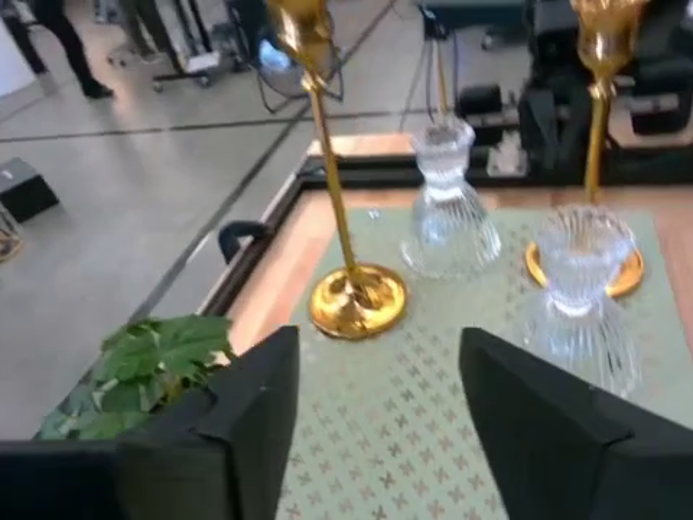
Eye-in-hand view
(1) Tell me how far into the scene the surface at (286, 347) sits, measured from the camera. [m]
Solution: 0.092
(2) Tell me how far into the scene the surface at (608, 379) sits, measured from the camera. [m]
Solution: 0.235
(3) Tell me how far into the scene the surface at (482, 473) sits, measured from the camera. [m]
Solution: 0.206
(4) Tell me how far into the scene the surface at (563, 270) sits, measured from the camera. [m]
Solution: 0.198
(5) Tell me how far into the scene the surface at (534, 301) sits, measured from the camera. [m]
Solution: 0.288
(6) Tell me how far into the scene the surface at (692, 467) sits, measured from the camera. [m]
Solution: 0.045
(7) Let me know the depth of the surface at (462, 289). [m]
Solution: 0.307
